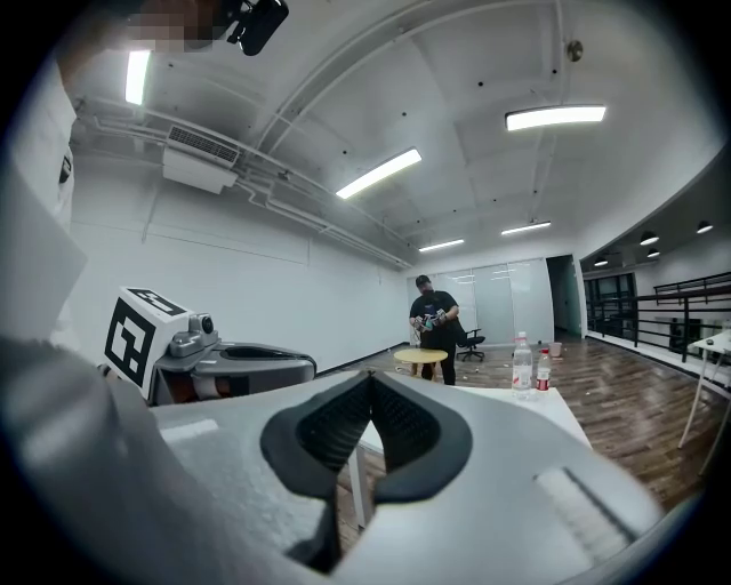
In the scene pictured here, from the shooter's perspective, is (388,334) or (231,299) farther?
(388,334)

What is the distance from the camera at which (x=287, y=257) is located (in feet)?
9.04

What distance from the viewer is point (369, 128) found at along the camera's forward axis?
1.83 m

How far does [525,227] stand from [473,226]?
165.6 centimetres

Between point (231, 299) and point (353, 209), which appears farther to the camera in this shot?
point (353, 209)

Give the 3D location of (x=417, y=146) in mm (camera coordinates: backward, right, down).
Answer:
(-2143, 706, -2164)

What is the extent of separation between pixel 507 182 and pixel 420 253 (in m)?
3.37

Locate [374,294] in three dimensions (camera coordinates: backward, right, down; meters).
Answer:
(-4.562, 0.078, 0.156)

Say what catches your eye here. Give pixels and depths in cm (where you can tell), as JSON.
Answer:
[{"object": "round table", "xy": [420, 358], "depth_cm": 164.2}, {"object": "bottles", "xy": [528, 365]}]

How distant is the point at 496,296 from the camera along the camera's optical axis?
417.0 centimetres

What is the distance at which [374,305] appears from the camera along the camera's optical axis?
454.5cm

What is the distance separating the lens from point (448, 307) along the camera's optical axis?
6.215 ft

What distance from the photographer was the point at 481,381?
2.24 m

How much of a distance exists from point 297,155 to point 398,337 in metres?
5.23

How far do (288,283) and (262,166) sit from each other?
6.099 feet

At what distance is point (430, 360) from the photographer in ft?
5.04

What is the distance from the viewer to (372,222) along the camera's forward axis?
4178mm

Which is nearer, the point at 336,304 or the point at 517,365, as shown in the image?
the point at 517,365
